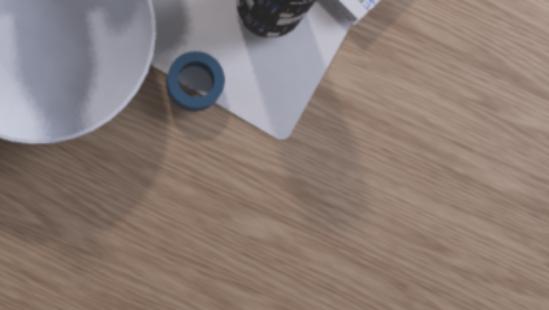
From where the picture was taken, the bowl @ (x=38, y=30) is about 821 mm away.
The camera sees point (x=455, y=41) at a depth of 898 mm.
Straight-line distance, the bowl @ (x=38, y=30) to point (x=25, y=12): 20 mm.
Straight-line distance, point (x=455, y=41) to point (x=299, y=242): 238 mm.
The camera sees point (x=103, y=97) at a depth of 808 mm.
The distance between the lens and point (x=31, y=124) is 792 mm.
The photo places point (x=299, y=242) at a depth of 844 mm.
